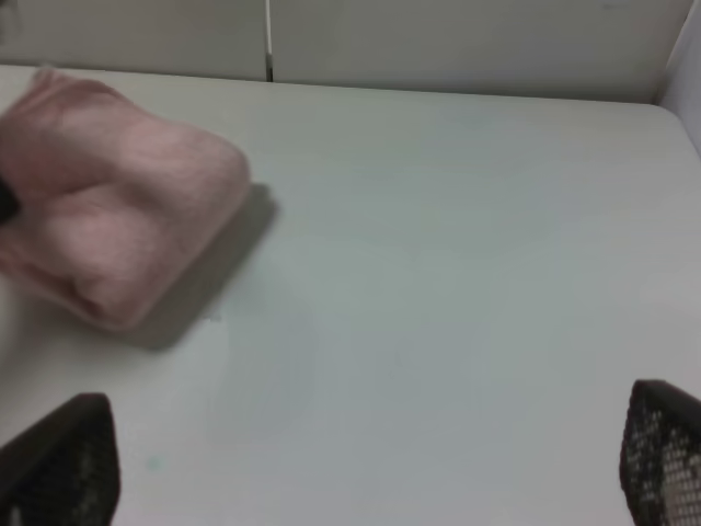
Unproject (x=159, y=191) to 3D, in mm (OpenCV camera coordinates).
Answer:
(-124, -48, 432)

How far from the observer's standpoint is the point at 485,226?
0.535 metres

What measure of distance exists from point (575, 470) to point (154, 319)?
0.923 ft

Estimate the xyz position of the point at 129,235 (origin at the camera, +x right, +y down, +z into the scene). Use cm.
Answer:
(-13.8, -1.9, 41.6)

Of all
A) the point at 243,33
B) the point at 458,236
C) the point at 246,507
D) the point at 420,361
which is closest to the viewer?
the point at 246,507

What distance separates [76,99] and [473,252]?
29.8cm

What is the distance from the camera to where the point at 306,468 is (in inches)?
15.24

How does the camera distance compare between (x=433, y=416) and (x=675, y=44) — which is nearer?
(x=433, y=416)

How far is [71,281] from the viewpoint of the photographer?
418mm

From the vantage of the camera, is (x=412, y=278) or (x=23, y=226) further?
(x=412, y=278)

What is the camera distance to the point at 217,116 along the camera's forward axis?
621mm

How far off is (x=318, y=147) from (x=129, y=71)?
225 mm

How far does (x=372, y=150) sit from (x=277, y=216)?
12.1cm

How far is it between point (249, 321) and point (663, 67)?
0.495 meters

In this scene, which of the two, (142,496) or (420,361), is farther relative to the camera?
(420,361)

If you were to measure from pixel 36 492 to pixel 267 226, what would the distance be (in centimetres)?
42.5

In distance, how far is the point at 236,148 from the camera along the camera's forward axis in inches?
18.67

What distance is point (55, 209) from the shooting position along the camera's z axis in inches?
16.03

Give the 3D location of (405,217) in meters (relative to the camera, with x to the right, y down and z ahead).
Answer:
(0.043, -0.038, 0.536)

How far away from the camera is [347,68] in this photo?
67.0cm

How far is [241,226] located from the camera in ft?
1.689

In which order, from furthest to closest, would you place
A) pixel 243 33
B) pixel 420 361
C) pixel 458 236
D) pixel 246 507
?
pixel 243 33
pixel 458 236
pixel 420 361
pixel 246 507

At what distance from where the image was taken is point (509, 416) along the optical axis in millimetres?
418
